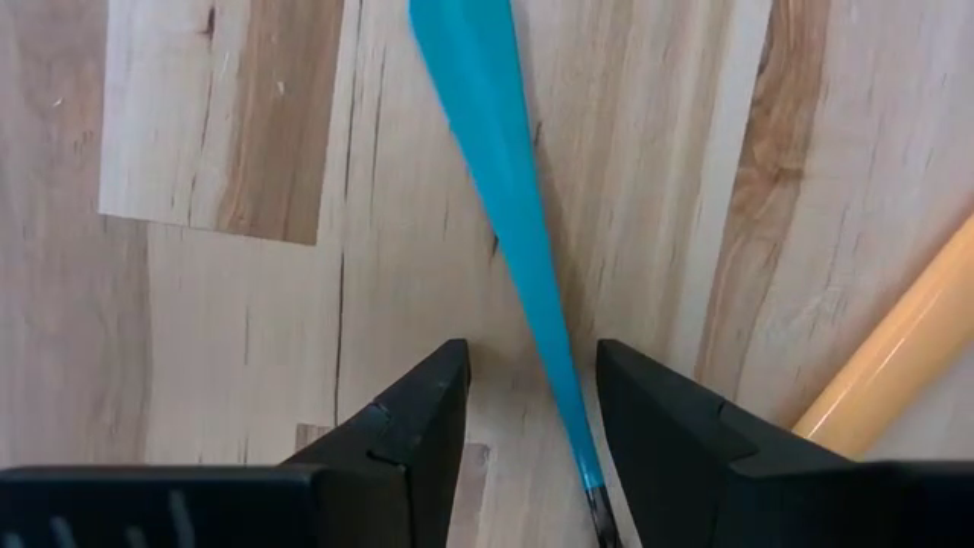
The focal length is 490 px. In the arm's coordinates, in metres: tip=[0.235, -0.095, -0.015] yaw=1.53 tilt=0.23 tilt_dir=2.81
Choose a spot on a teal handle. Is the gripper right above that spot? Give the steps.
Teal handle: pixel (495, 168)
Spot straight below the gripper: (535, 363)
Offset right in the picture ≈ -0.009 m
Offset up in the picture ≈ 0.042 m
Picture right, in the arm's axes = (cos(yaw), sin(yaw)) = (cos(1.53), sin(1.53)) = (0.041, 0.999)
Picture up, in the arm's axes = (-sin(yaw), cos(yaw)) = (-0.999, 0.041)
Move = offset right · picture right + offset up · picture up = -0.009 · (0.041, 0.999) + 0.042 · (-0.999, 0.041) = (-0.042, -0.007) m
Goal = tip + move = (0.235, -0.095) + (-0.042, -0.007) = (0.193, -0.102) m
Length of the move = √((-0.042)² + (-0.007)²) = 0.043 m
Lined up (within 0.02 m)? 0.043 ≥ 0.02, so no
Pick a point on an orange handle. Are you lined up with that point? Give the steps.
Orange handle: pixel (898, 350)
Spot straight below the gripper: (535, 363)
Offset right in the picture ≈ 0.081 m
Offset up in the picture ≈ 0.002 m
Picture right, in the arm's axes = (cos(yaw), sin(yaw)) = (cos(1.53), sin(1.53)) = (0.041, 0.999)
Picture up, in the arm's axes = (-sin(yaw), cos(yaw)) = (-0.999, 0.041)
Move = offset right · picture right + offset up · picture up = 0.081 · (0.041, 0.999) + 0.002 · (-0.999, 0.041) = (0.001, 0.081) m
Goal = tip + move = (0.235, -0.095) + (0.001, 0.081) = (0.236, -0.014) m
Length of the move = √(0.001² + 0.081²) = 0.081 m
Lined up (within 0.02 m)? 0.081 ≥ 0.02, so no
